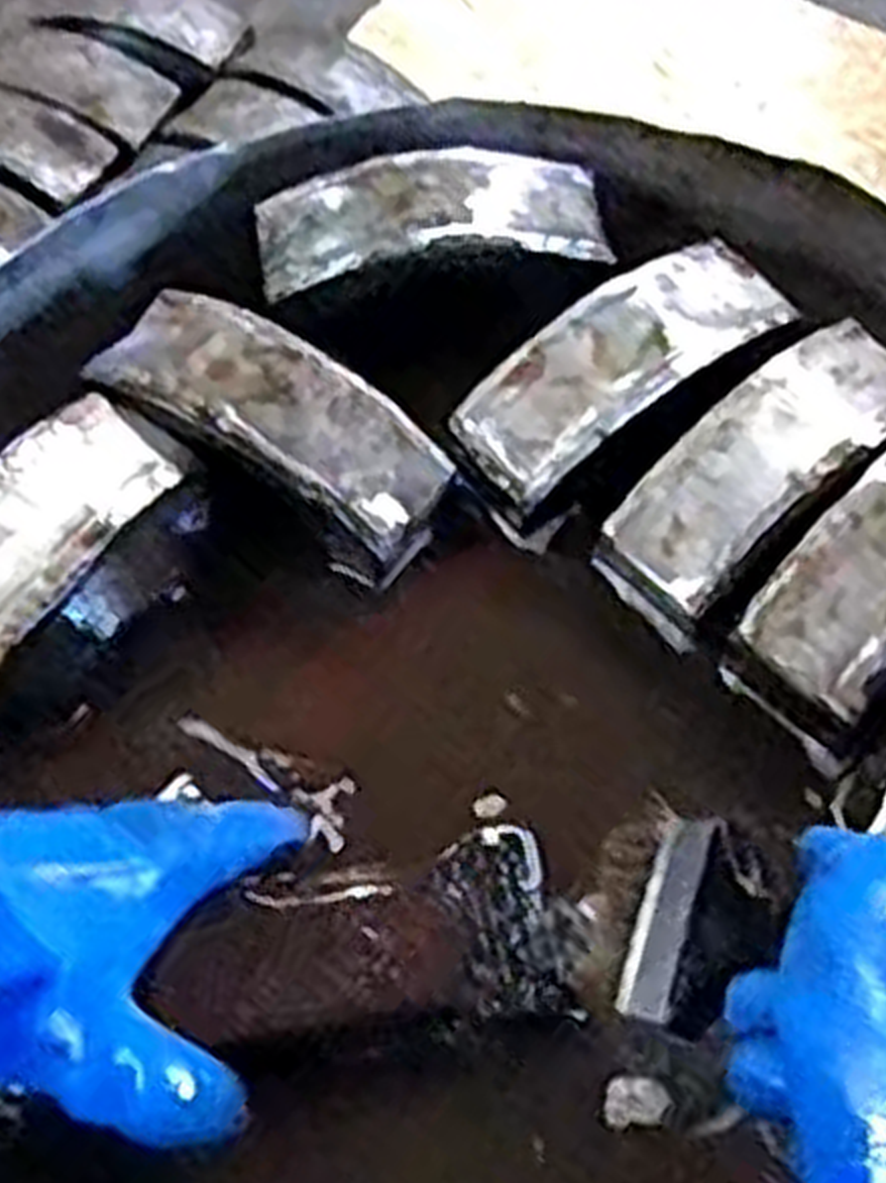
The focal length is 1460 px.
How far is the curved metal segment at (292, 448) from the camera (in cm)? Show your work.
Endpoints: (136, 321), (428, 542)
Actual size ≈ 16.0 cm
Apparent size = √((428 - 136)² + (542 - 321)²) = 366 px
Depth = focal length × actual size / apparent size = 1460 × 16.0 / 366 = 63.8 cm
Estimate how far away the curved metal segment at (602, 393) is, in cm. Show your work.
Endpoints: (476, 477), (745, 261)
Actual size ≈ 15.5 cm
Apparent size = √((745 - 476)² + (477 - 261)²) = 345 px
Depth = focal length × actual size / apparent size = 1460 × 15.5 / 345 = 65.6 cm
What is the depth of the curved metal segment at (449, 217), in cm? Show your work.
Endpoints: (257, 240), (596, 199)
Actual size ≈ 15.8 cm
Apparent size = √((596 - 257)² + (240 - 199)²) = 341 px
Depth = focal length × actual size / apparent size = 1460 × 15.8 / 341 = 67.6 cm
